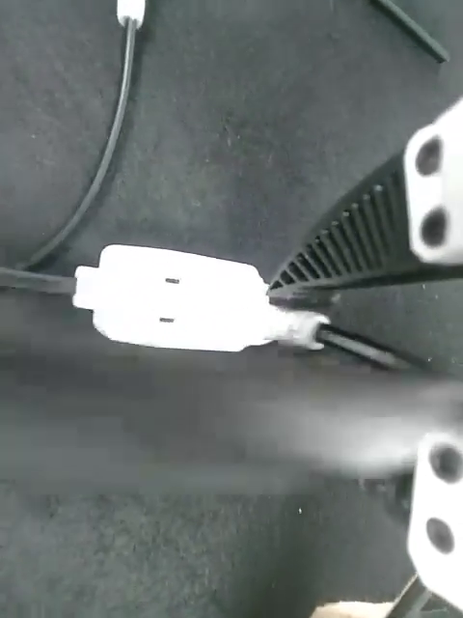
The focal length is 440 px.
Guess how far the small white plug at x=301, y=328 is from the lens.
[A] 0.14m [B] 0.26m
A
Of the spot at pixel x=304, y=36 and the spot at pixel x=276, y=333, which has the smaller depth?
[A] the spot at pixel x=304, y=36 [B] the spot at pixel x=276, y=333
B
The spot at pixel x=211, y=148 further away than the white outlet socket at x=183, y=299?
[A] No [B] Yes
B
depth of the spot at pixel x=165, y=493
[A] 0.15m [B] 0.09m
A
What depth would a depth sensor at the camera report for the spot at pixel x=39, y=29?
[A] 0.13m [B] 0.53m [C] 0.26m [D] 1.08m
A
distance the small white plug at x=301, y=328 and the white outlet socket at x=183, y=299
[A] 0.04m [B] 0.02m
A
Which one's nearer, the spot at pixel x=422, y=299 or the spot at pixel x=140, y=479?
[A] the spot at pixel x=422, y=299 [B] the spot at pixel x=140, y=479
B
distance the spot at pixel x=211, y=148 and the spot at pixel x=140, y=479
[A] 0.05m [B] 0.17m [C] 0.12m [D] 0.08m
C
